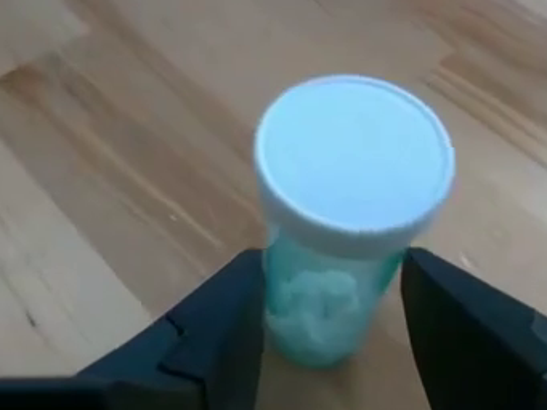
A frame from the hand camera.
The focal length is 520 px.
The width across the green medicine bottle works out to 2.4cm.
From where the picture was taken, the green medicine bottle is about 6.9cm away.
